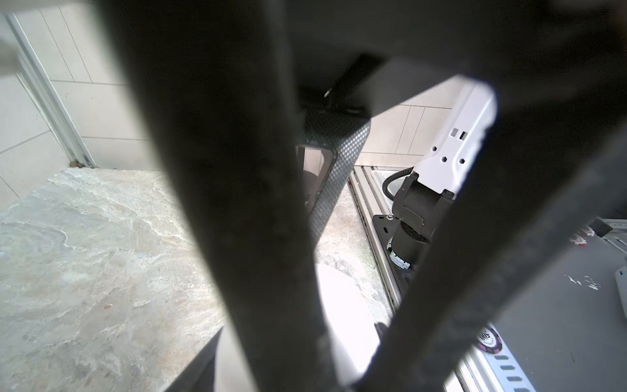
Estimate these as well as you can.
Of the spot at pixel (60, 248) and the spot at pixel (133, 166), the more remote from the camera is the spot at pixel (133, 166).
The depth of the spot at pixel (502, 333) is 0.312 metres.
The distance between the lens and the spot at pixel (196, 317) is 0.303 metres.
